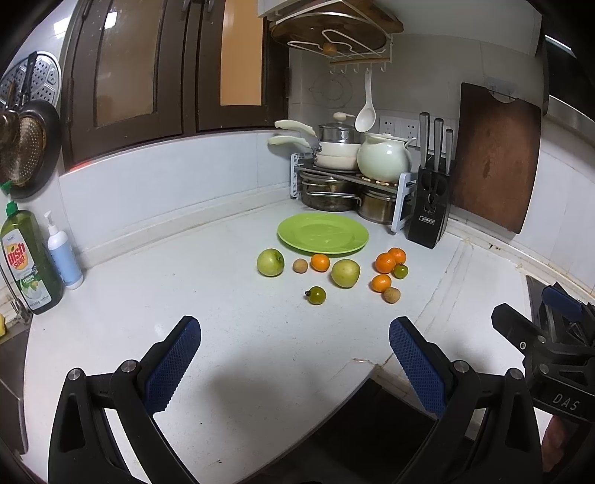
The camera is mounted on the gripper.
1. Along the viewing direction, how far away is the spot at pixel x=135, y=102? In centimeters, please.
40.2 cm
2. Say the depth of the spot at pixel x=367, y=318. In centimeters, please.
33.0 cm
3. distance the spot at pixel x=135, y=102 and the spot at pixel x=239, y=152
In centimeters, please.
36.3 cm
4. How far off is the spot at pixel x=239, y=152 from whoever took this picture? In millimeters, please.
627 mm
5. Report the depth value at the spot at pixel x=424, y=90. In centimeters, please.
49.7 cm
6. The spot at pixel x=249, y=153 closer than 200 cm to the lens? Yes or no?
yes
